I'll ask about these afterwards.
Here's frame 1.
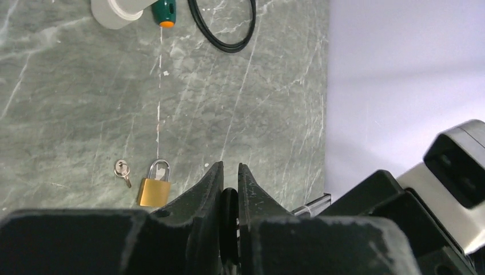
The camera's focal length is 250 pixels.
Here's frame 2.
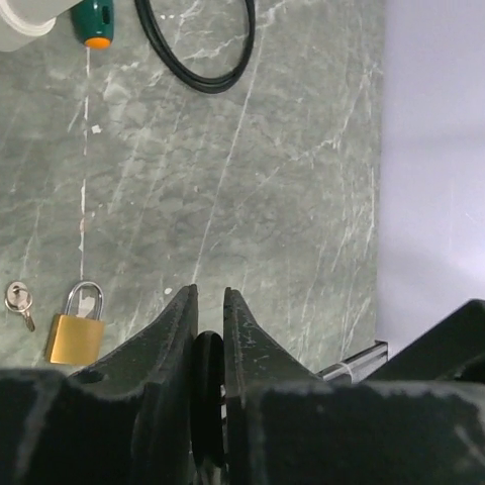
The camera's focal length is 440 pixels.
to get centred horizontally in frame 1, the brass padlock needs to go right.
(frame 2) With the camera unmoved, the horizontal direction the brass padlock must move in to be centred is right.
